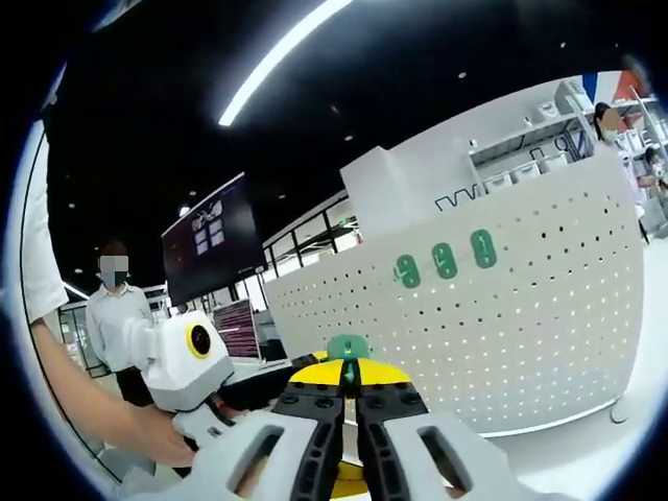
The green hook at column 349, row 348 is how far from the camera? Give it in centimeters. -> Roughly 12.2 centimeters from the viewpoint.
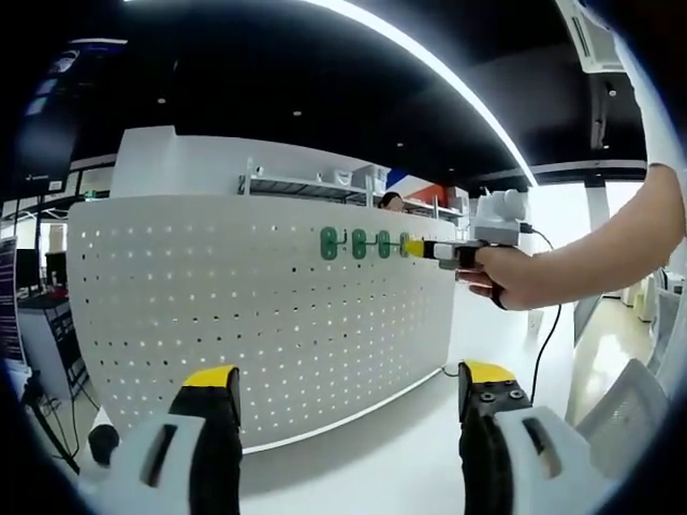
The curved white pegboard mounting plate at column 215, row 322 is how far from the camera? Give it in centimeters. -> Roughly 22.6 centimeters from the viewpoint.
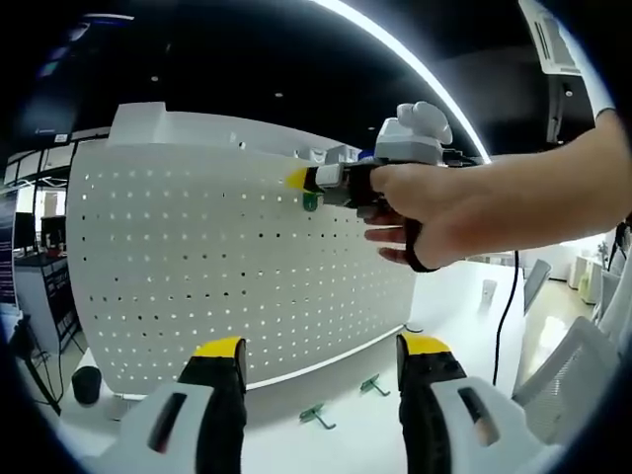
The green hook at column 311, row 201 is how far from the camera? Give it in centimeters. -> Roughly 31.6 centimeters from the viewpoint.
